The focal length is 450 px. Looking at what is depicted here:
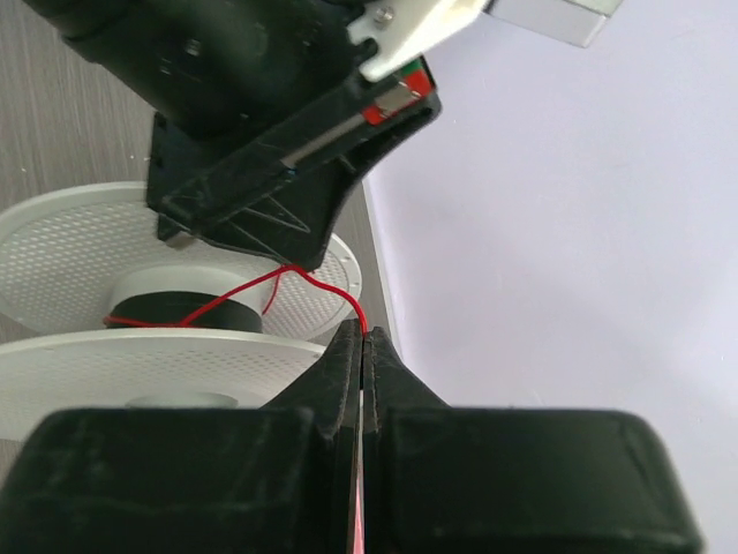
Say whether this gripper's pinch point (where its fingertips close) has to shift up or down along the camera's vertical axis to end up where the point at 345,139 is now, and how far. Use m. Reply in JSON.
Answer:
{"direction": "up", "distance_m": 0.058}

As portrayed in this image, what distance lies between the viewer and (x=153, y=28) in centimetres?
10.1

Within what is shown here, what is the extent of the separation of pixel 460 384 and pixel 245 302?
0.573m

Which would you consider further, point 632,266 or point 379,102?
point 632,266

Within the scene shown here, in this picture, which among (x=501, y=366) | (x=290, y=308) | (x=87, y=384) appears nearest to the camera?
(x=87, y=384)

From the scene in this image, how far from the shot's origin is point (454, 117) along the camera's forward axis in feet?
2.301

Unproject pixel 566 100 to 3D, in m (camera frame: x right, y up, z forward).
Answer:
(0.261, 0.234, 0.597)

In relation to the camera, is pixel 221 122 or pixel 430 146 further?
pixel 430 146

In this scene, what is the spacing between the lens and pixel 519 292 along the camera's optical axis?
66.0cm

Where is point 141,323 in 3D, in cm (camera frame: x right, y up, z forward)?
(-10.3, -2.1, 20.2)

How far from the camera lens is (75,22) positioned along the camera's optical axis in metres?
0.098

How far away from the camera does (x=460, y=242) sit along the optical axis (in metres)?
0.713

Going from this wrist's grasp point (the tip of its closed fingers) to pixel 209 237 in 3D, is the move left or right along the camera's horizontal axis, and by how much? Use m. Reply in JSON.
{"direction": "left", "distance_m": 0.058}

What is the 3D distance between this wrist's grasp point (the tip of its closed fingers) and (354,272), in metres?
0.105

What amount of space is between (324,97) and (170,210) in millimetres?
59

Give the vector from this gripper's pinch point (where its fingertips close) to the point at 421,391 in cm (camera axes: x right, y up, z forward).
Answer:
(1.3, -0.4, -6.2)

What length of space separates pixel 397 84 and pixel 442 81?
2.159 ft

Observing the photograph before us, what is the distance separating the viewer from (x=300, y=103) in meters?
0.119

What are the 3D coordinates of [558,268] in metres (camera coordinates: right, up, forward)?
(0.259, 0.011, 0.622)

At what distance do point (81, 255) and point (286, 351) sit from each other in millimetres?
110

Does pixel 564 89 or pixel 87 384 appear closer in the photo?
pixel 87 384

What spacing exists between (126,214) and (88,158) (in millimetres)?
334

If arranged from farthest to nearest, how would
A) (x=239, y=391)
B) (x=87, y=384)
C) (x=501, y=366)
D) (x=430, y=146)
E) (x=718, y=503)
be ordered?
(x=430, y=146), (x=501, y=366), (x=718, y=503), (x=239, y=391), (x=87, y=384)

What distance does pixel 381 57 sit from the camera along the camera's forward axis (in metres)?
0.114

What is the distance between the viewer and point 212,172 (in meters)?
0.128

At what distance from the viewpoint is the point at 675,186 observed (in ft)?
1.738

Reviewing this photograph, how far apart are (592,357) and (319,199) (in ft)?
1.799
